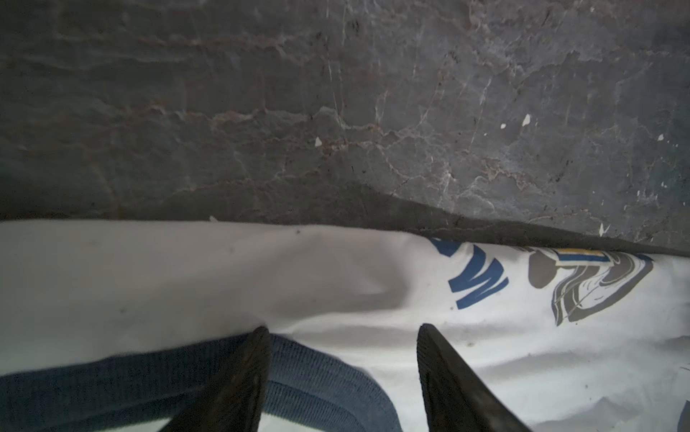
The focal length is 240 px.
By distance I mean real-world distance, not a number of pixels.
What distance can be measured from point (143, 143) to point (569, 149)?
204mm

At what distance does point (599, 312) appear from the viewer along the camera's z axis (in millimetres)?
165

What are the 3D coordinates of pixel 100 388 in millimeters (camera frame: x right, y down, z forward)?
(-82, 57, 81)

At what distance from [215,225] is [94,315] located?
4.5cm

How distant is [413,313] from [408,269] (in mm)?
21

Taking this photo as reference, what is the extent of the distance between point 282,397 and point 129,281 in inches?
2.89

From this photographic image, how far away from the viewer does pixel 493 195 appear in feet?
0.413

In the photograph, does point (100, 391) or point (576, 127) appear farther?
point (576, 127)

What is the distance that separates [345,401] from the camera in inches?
4.38

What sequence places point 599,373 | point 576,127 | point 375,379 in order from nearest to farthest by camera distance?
1. point 375,379
2. point 576,127
3. point 599,373

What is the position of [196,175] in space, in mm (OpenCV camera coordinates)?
(-50, -10, 82)

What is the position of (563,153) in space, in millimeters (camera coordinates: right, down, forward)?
(125, -28, 138)

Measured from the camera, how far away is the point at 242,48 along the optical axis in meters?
0.079

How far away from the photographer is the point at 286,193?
9.2 cm

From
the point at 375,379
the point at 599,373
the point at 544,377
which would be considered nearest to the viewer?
the point at 375,379

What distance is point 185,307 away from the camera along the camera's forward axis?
0.285ft

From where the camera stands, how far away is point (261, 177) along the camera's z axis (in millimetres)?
88

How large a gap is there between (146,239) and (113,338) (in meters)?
0.034

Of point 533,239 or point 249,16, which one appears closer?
point 249,16

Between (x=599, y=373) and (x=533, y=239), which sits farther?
(x=599, y=373)

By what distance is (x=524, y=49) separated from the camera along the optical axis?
0.379ft

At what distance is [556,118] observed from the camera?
0.431 ft

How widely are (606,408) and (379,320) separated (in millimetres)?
248
